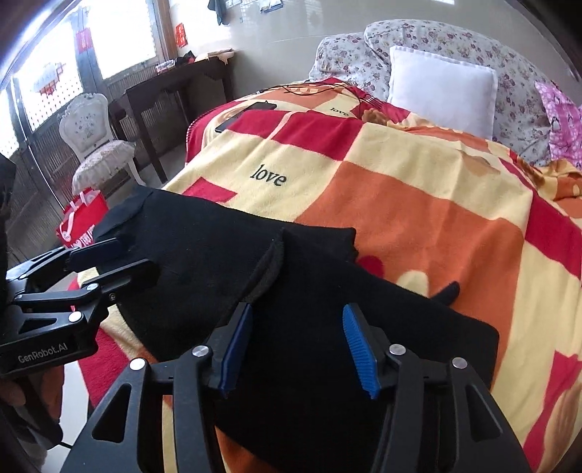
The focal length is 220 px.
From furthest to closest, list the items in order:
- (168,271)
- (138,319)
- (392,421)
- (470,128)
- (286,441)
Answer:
(470,128), (168,271), (138,319), (286,441), (392,421)

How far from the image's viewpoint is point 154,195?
0.236 meters

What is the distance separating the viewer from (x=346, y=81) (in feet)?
2.321

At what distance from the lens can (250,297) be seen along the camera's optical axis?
0.398 feet

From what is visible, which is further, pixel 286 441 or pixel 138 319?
pixel 138 319

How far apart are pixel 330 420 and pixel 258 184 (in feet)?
0.825

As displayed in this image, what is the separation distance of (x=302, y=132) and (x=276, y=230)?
177 mm

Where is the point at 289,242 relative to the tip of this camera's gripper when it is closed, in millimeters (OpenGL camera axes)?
(-5, 41, -4)

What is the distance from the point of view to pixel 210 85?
59.61 inches

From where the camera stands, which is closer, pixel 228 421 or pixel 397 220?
pixel 228 421

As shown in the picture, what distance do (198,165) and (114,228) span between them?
164 millimetres

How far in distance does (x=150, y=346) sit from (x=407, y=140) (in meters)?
0.330

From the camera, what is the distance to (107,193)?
1486 millimetres

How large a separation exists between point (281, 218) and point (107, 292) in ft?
0.560

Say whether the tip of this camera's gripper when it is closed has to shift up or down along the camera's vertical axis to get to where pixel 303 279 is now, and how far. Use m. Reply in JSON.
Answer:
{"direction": "up", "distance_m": 0.020}

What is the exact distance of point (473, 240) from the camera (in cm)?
16.0

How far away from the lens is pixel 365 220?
0.677ft

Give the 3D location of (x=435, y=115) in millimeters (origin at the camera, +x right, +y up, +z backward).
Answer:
(415, 399, -479)

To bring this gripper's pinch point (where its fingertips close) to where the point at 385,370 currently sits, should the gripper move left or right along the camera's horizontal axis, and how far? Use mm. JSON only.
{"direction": "right", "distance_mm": 31}

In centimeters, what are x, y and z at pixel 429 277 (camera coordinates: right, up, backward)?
(10.8, -2.2, -15.7)

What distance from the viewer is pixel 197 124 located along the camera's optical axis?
1.854 ft

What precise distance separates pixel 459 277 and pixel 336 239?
0.348 feet

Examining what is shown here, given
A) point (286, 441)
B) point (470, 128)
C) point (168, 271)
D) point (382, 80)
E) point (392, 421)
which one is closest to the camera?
point (392, 421)

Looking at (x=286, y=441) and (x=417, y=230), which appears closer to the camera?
(x=286, y=441)

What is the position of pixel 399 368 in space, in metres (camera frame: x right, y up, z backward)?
(0.036, -0.041, -0.064)

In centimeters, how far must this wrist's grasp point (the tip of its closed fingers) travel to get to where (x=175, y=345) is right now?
9.1

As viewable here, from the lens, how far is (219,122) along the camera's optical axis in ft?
1.667
